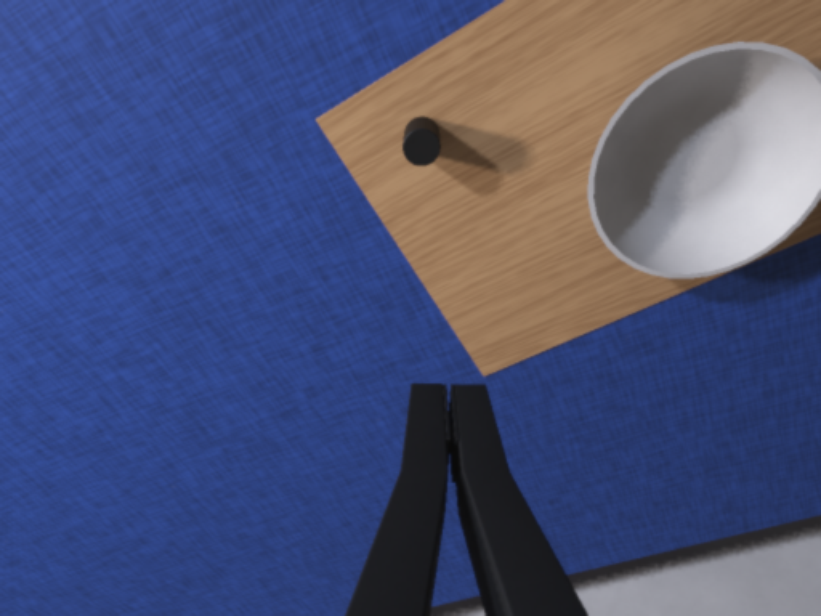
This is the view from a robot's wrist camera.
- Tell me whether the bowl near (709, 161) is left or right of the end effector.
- Right
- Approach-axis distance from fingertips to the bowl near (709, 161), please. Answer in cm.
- Approx. 21.8 centimeters
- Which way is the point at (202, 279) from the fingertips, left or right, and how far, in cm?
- 14.6 centimeters to the left
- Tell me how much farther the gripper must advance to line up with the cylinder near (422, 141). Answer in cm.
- Approx. 20.0 centimeters
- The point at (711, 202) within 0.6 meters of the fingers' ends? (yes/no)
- Yes
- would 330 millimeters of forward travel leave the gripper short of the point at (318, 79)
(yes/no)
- No
